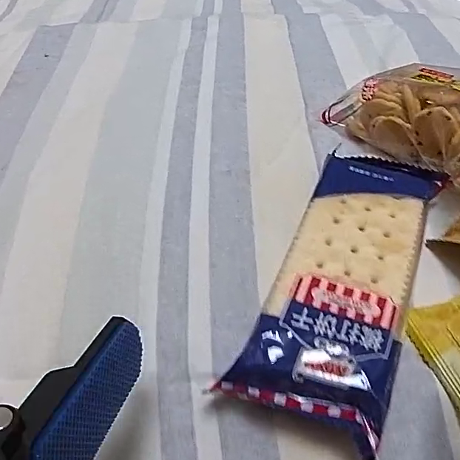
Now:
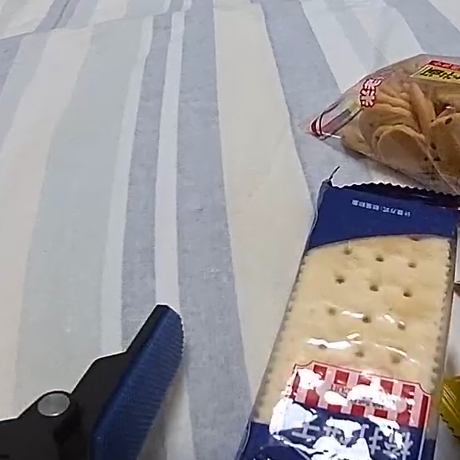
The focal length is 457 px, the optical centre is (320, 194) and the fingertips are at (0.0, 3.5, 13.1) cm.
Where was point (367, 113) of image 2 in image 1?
[367, 106]
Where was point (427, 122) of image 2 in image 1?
[413, 114]
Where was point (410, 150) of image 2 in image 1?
[399, 136]
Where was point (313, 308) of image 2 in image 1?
[314, 238]
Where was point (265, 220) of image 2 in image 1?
[279, 180]
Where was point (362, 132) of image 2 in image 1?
[362, 122]
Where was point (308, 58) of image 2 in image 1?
[322, 61]
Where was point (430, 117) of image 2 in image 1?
[416, 111]
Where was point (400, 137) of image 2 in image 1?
[391, 125]
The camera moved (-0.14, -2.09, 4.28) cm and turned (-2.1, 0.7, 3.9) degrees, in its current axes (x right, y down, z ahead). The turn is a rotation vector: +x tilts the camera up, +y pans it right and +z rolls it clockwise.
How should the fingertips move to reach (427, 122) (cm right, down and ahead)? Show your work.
Match in image 1: (413, 114)
Lens distortion: small
With the camera's turn undone = (413, 114) rotated by (2.1, -0.7, -3.9) degrees = (402, 91)
Disparity in y = 91 - 122 = -31 px
Pixels from centre = 91 - 194 = -103 px
Depth = (focal length * move down - pixels from centre * move ahead) / disparity = (457 * (-2.09) - (-103) * 4.28) / (-31) = (-955.13 - (-440.84)) / (-31) = -514.29 / (-31) = 16.6 cm
Right of the camera = (x - centre x) * depth / focal length = (427 - 320) * 16.6 / 457 = 3.9 cm
Down from the camera = (y - centre y) * depth / focal length = (122 - 194) * 16.6 / 457 = -2.6 cm
From the fingertips = (right, down, depth) - fingertips = (3.9, -2.6, 16.6) - (0.0, 3.5, 13.1) = (3.9, -6.1, 3.5) cm
Would closing now pinch that exact spot? no
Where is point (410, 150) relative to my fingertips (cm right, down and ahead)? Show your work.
Match in image 1: (399, 136)
Lens distortion: small
With the camera's turn undone = (399, 136) rotated by (2.1, -0.7, -3.9) degrees = (389, 114)
Disparity in y = 114 - 150 = -36 px
Pixels from centre = 114 - 194 = -80 px
Depth = (focal length * move down - pixels from centre * move ahead) / disparity = (457 * (-2.09) - (-80) * 4.28) / (-36) = (-955.13 - (-342.4)) / (-36) = -612.73 / (-36) = 17.0 cm
Right of the camera = (x - centre x) * depth / focal length = (410 - 320) * 17.0 / 457 = 3.3 cm
Down from the camera = (y - centre y) * depth / focal length = (150 - 194) * 17.0 / 457 = -1.6 cm
From the fingertips = (right, down, depth) - fingertips = (3.3, -1.6, 17.0) - (0.0, 3.5, 13.1) = (3.3, -5.1, 3.9) cm
Would closing now pinch that exact spot? no
